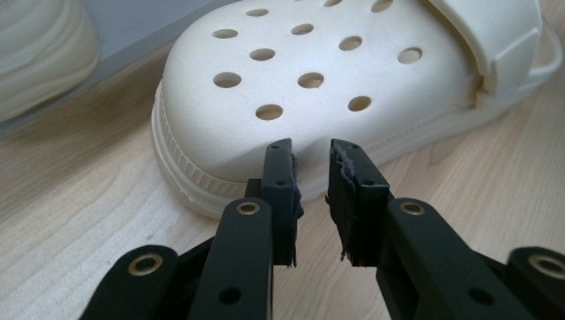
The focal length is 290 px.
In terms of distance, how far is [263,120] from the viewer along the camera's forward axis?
92 millimetres

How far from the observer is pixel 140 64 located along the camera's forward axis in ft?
0.56

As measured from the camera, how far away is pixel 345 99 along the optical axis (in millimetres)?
99

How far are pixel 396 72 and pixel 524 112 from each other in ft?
0.66

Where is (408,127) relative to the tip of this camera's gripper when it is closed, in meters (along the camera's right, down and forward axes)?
(0.041, -0.015, 0.005)

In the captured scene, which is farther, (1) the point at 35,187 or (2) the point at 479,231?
(2) the point at 479,231

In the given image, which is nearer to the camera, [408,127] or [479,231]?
[408,127]

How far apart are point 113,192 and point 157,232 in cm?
3.0

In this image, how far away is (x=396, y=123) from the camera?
10.7cm

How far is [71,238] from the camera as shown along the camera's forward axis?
0.426ft

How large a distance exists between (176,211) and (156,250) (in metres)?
0.09

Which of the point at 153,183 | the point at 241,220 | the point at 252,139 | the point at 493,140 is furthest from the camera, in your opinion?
the point at 493,140

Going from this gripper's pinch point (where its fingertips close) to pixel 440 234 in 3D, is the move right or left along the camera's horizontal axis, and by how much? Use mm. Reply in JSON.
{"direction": "right", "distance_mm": 24}

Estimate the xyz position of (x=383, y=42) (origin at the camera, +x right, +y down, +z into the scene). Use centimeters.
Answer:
(3.7, -4.4, 10.8)

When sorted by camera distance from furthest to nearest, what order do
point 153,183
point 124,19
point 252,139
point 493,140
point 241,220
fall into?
point 493,140
point 124,19
point 153,183
point 252,139
point 241,220

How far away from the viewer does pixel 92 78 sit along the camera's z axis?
15.5cm

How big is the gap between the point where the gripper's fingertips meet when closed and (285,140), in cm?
2.3

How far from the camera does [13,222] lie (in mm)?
127

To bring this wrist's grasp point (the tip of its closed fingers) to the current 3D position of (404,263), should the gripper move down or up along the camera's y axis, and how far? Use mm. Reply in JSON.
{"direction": "down", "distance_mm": 20}

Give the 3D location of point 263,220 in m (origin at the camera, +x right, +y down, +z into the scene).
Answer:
(-0.004, 0.013, 0.064)

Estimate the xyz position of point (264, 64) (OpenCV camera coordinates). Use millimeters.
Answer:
(-6, -33, 100)

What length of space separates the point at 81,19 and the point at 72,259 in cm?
10.9

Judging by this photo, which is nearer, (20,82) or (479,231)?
(20,82)

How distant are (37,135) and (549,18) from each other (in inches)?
17.41

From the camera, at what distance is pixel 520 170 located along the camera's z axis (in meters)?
0.21

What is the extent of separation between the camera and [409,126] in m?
0.12

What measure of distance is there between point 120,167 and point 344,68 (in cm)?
11.9
